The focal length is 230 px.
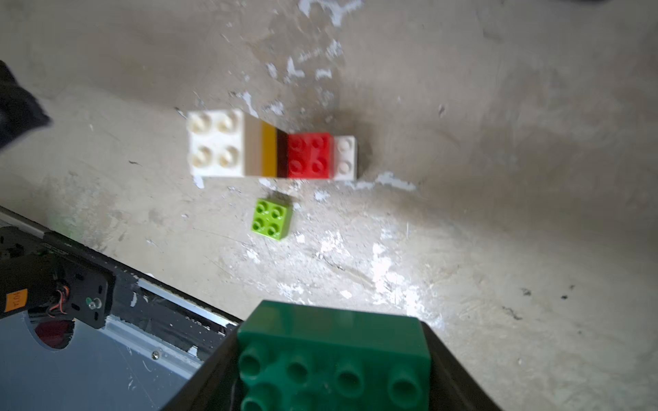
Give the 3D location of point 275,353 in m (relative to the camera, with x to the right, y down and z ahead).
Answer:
(-0.017, 0.046, 0.076)

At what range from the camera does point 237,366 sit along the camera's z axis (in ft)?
0.264

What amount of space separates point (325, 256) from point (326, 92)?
14.9 centimetres

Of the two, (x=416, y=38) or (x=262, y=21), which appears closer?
(x=416, y=38)

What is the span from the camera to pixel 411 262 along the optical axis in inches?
8.51

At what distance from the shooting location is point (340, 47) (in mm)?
215

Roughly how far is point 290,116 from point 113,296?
0.314 meters

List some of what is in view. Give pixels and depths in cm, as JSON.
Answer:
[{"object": "long dark green brick", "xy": [335, 352], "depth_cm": 7.3}]

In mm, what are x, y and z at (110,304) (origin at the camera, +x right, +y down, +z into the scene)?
(-279, 120, 298)

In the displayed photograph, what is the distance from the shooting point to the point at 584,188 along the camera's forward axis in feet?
0.601

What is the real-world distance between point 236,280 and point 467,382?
24.2 centimetres

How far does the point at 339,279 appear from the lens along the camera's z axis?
23.2 centimetres

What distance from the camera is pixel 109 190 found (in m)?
0.289

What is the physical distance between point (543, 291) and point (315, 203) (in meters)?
0.209

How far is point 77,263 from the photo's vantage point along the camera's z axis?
0.297m

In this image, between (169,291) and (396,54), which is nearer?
(396,54)

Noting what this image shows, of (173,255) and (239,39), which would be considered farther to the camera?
(173,255)

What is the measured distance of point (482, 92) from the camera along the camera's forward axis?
0.633 ft
